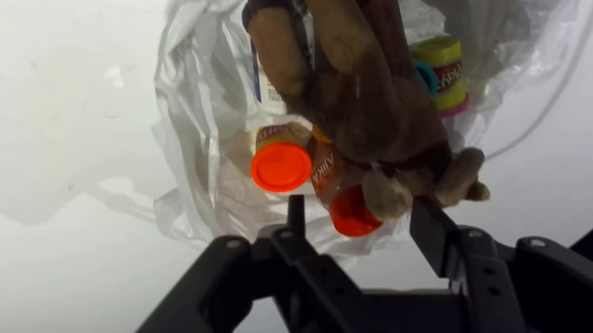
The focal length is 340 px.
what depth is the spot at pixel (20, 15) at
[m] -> 0.236 m
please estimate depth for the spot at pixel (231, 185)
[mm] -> 304 mm
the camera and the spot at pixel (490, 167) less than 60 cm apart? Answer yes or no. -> yes
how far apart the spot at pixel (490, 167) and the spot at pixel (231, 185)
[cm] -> 30.4 cm
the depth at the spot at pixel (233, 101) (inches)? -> 11.3 in
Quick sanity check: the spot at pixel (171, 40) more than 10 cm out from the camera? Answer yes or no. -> yes
